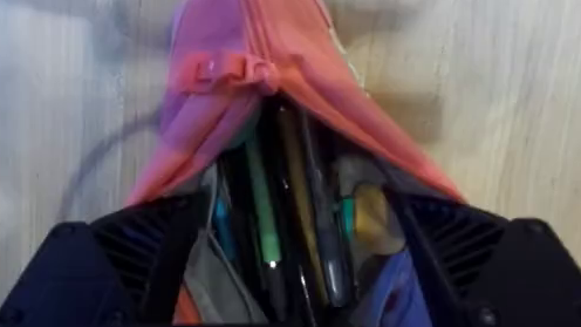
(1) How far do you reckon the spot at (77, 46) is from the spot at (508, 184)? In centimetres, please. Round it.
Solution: 27cm
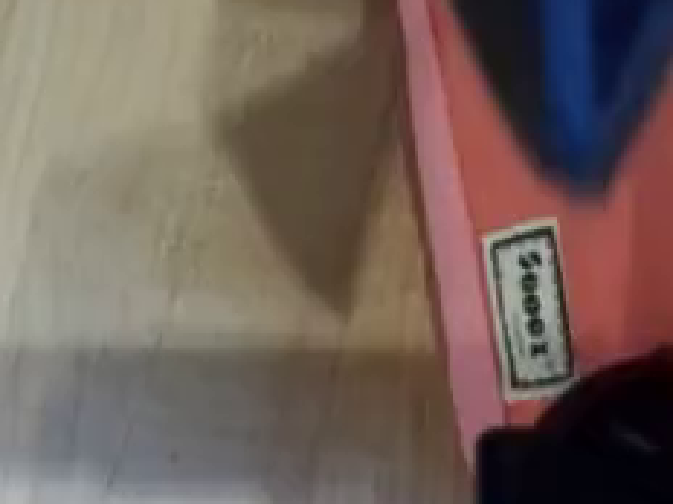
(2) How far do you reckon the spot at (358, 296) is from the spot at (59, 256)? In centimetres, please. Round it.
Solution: 7cm
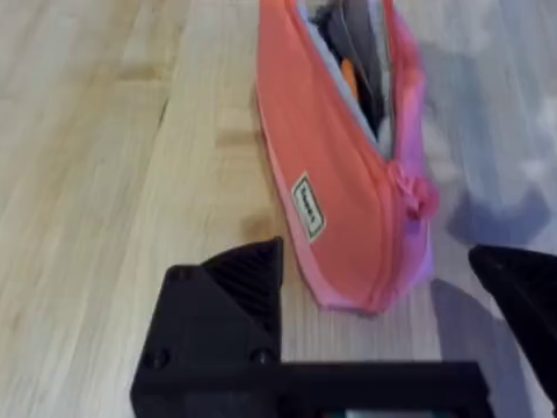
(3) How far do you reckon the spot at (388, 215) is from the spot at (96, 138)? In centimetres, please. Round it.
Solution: 23cm
